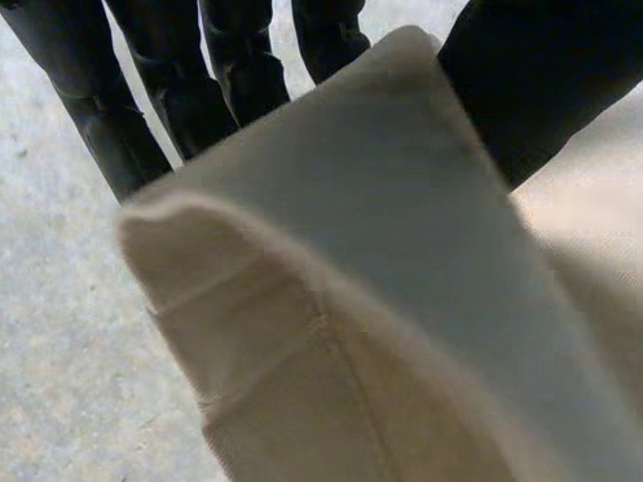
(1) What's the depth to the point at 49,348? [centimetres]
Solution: 56.1 cm.
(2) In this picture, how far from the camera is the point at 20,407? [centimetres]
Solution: 54.1 cm.
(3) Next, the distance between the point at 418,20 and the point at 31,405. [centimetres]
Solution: 79.6 cm.
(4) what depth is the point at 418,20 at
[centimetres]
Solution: 85.7 cm.
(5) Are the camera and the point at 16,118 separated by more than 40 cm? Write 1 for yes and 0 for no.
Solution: 1
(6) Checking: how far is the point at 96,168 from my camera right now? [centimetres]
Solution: 60.3 cm.
